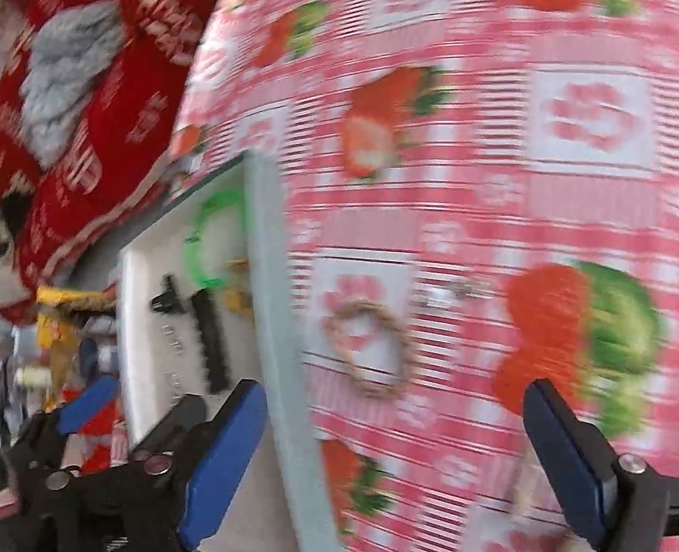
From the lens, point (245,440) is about 4 inches away.
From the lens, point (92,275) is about 68 inches away.
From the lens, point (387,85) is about 9 inches away.
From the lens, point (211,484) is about 3 inches away.
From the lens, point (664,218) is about 5 inches away.
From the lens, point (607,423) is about 5 inches away.
